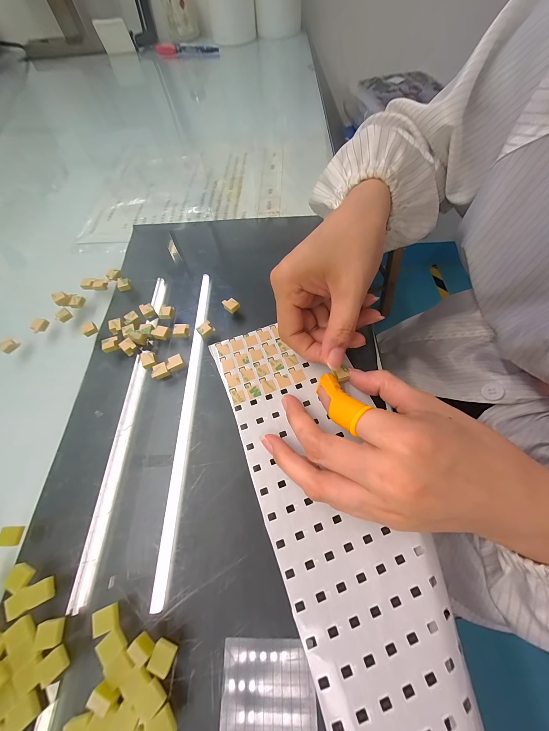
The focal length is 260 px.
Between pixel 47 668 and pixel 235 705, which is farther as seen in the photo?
pixel 235 705

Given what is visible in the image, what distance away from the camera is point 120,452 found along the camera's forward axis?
746 millimetres

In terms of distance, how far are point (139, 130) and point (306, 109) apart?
0.48 metres

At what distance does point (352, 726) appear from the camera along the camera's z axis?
0.376 feet

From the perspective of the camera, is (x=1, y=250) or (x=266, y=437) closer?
(x=266, y=437)

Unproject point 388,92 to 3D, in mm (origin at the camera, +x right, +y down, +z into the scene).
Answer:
(262, -631, 593)

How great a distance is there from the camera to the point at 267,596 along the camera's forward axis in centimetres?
199.7

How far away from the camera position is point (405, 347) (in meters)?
0.37

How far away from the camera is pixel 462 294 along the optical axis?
13.93 inches

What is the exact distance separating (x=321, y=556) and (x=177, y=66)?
0.85 m

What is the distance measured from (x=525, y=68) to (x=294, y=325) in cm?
25.1

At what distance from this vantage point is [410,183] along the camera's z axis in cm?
19.6

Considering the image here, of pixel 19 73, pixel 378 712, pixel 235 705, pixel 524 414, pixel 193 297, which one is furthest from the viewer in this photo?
pixel 235 705

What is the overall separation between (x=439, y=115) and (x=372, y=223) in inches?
6.38

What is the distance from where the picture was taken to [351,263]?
160 millimetres

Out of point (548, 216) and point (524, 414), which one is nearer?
point (548, 216)

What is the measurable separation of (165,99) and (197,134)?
0.14m

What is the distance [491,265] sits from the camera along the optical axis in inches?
8.99

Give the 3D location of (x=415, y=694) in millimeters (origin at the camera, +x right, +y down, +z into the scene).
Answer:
(65, 152, 118)

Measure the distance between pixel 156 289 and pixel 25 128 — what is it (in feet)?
1.81

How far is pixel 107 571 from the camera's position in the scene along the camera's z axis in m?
0.70

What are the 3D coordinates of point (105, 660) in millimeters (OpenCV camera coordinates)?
(-83, 146, 127)

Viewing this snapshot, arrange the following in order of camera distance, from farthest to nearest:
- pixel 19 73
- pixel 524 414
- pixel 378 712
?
pixel 19 73 > pixel 524 414 > pixel 378 712
